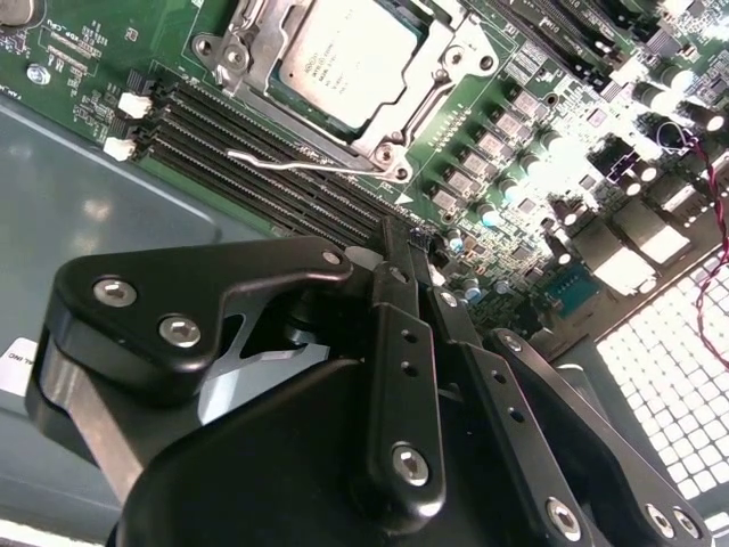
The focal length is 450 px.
(1) Let me know the depth of the spot at pixel (277, 113).
(a) 85.8 centimeters
(b) 40.0 centimeters
(c) 184.0 centimeters
(d) 18.6 centimeters
Solution: d
(2) How much depth separates the spot at pixel (330, 439) from the spot at pixel (347, 139)?
(a) 12.0 centimeters
(b) 23.8 centimeters
(c) 6.0 centimeters
Solution: a
(3) the depth at the spot at pixel (523, 233)?
(a) 15.0 centimeters
(b) 22.0 centimeters
Solution: b
(4) what is distance of the spot at pixel (630, 386) to the camera
(a) 18.7 centimeters
(b) 27.3 centimeters
(c) 12.8 centimeters
Solution: a
(5) So how far is the spot at pixel (649, 478) from the spot at pixel (347, 139)?
(a) 15.5 centimeters
(b) 22.9 centimeters
Solution: a
(6) Quick one: the spot at pixel (236, 138) or the spot at pixel (649, 478), which is farther out from the camera?
(a) the spot at pixel (649, 478)
(b) the spot at pixel (236, 138)
Solution: b
